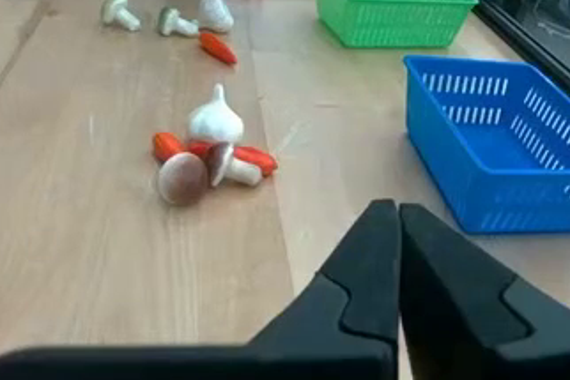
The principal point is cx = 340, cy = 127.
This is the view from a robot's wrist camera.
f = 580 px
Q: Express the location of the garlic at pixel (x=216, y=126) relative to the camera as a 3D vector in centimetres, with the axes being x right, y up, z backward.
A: (-8.1, 0.1, -37.7)
